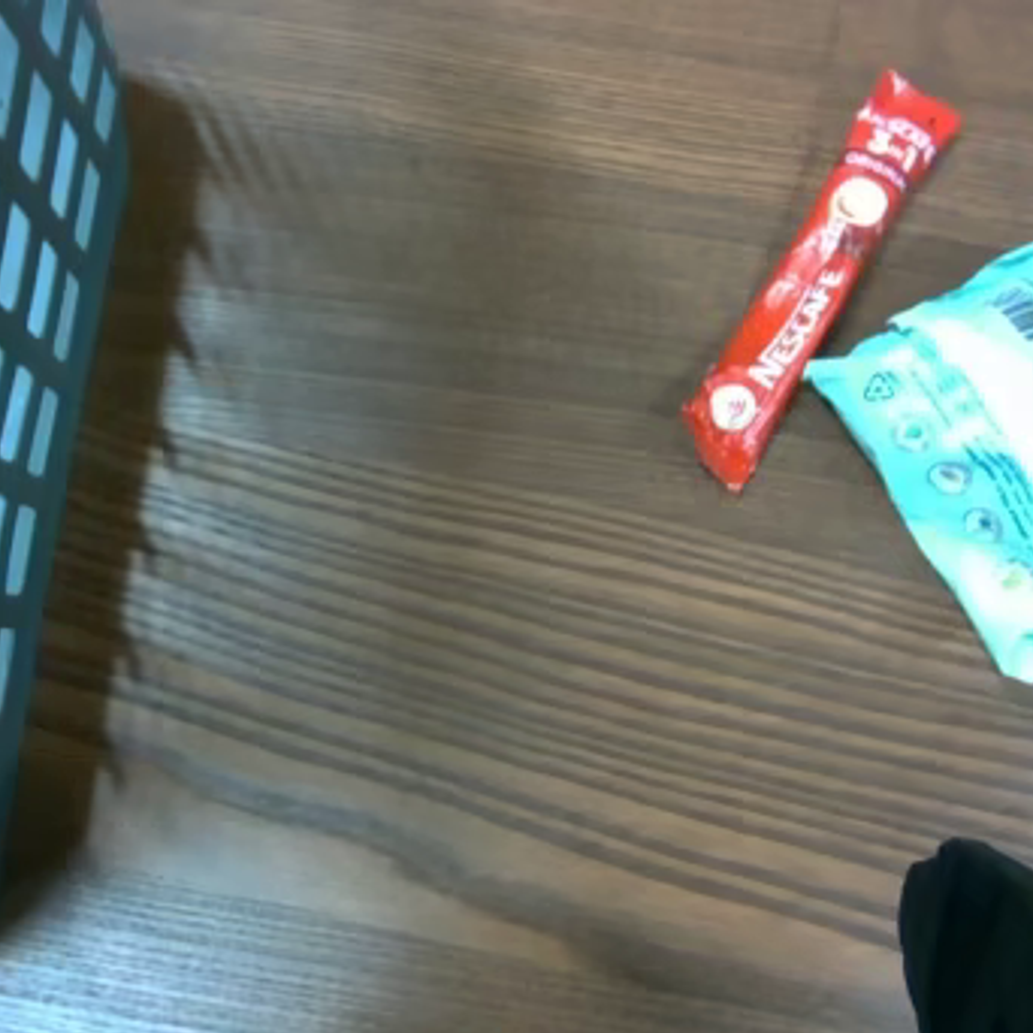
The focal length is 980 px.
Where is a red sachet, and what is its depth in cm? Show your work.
Location: (907, 125)
Edges: (703, 463), (922, 97)
Size in pixels = √((922 - 703)² + (463 - 97)²) = 427 px
Actual size ≈ 14.9 cm
Depth = focal length × actual size / size in pixels = 980 × 14.9 / 427 = 34.2 cm
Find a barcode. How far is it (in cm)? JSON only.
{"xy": [1019, 306], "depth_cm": 30.1}
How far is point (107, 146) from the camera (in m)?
0.314
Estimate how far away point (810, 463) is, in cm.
33.3
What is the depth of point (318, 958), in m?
0.322
